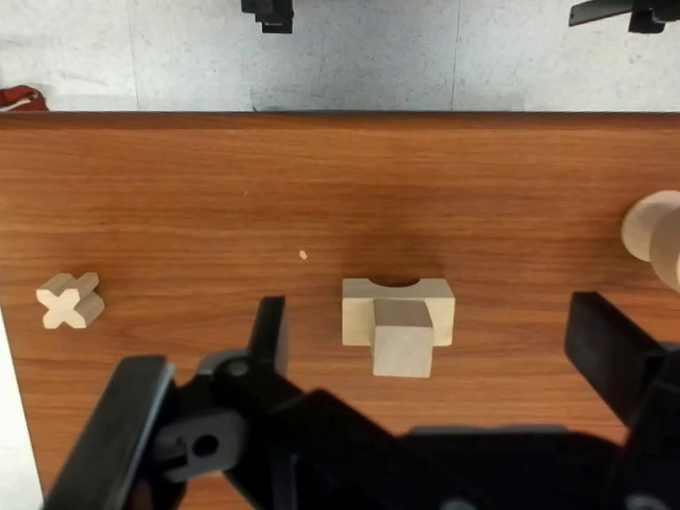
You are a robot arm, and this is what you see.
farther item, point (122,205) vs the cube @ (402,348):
point (122,205)
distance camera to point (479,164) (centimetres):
28
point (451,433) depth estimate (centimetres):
10
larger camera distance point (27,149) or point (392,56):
point (392,56)
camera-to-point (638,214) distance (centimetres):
26
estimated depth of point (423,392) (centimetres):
33
